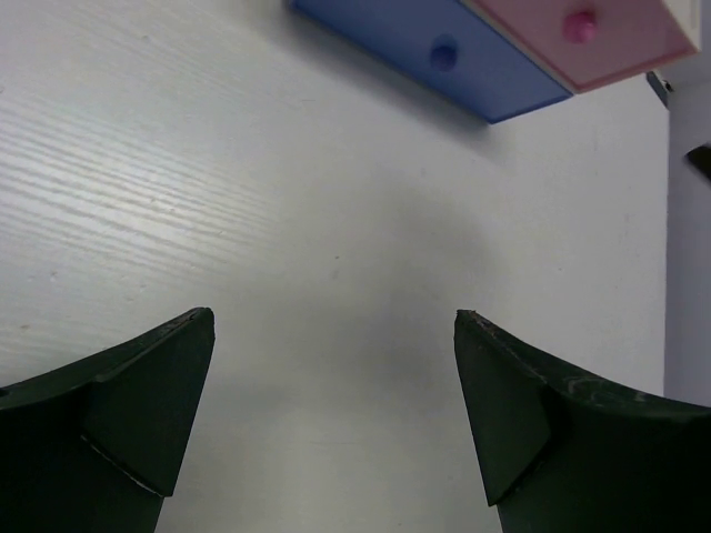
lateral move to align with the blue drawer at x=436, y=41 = right: 0.07 m
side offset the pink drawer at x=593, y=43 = right: 0.17 m
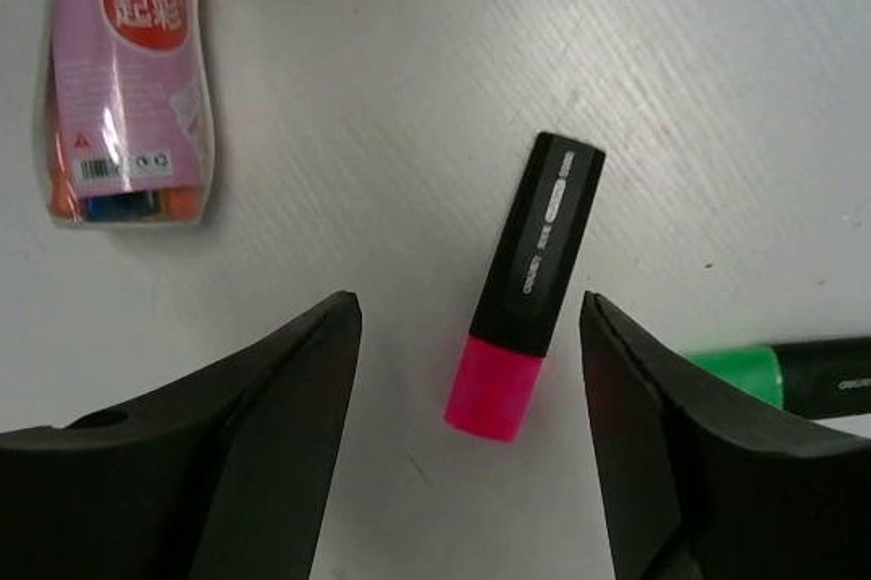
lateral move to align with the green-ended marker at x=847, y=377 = right: 0.12 m
